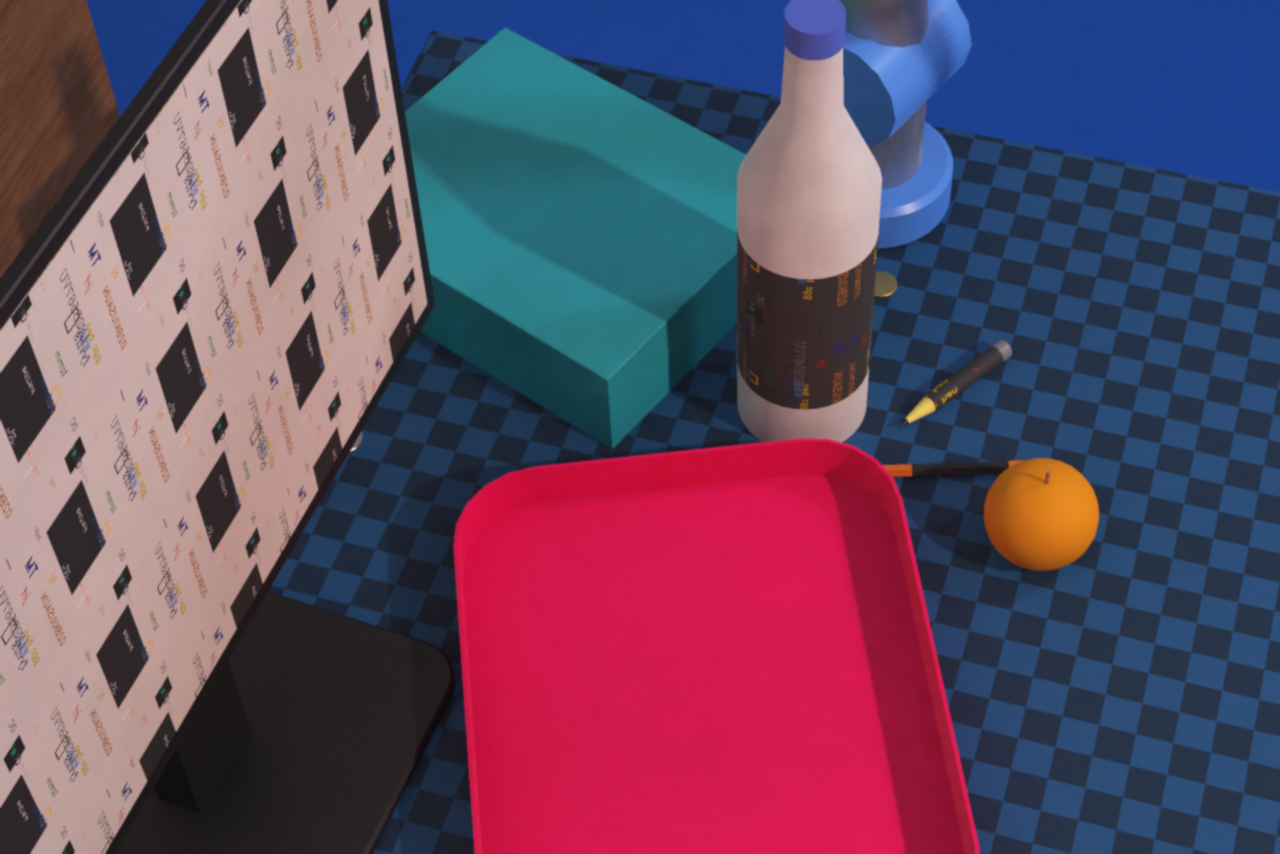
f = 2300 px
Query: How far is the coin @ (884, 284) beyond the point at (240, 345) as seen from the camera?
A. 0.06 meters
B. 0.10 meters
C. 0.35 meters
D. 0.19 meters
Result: C. 0.35 meters
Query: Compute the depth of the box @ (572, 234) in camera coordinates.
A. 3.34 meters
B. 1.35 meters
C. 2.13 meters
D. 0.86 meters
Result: B. 1.35 meters
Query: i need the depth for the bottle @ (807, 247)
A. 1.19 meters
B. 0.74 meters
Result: A. 1.19 meters
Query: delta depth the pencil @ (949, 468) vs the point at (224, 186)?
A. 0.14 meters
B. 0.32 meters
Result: B. 0.32 meters
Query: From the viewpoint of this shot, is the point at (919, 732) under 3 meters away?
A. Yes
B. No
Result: A. Yes
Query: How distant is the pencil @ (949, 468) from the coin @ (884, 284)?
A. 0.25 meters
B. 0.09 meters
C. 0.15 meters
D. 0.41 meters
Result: C. 0.15 meters
